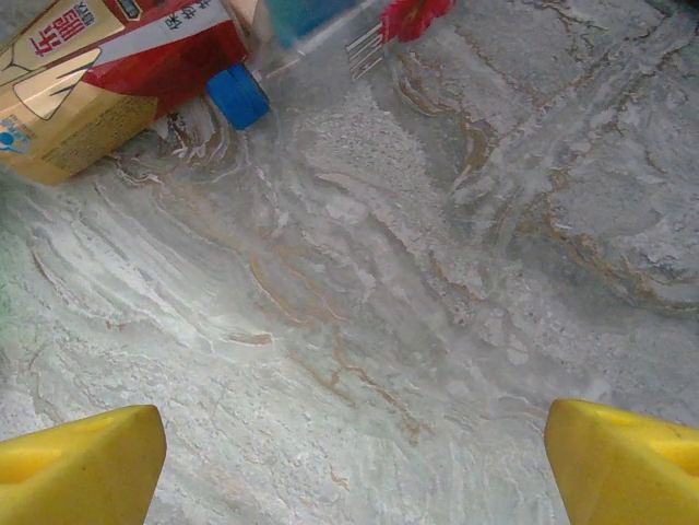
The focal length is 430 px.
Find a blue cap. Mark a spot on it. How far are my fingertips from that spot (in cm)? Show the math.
Where the fingertips would meet: at (355, 424), depth ≈ 9.3 cm
Blue cap: at (237, 96), depth ≈ 22.4 cm
Ahead = object depth - fingertip depth = 22.4 - 9.3 = 13.1 cm
Right of the fingertips ≈ -6.1 cm
Down from the fingertips ≈ -12.3 cm
Distance = sqrt(ahead^2 + right^2 + down^2) = sqrt(13.1^2 + (-6.1)^2 + (-12.3)^2) = 19.0 cm
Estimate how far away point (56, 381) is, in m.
0.245
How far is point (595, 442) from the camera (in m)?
0.076
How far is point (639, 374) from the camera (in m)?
0.229
